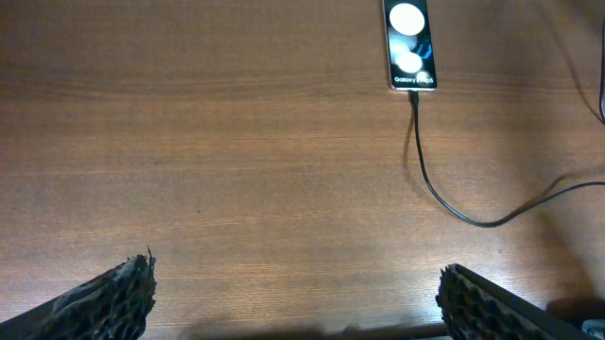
How far is it from the fingertips to the phone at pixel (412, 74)? 43.1 cm
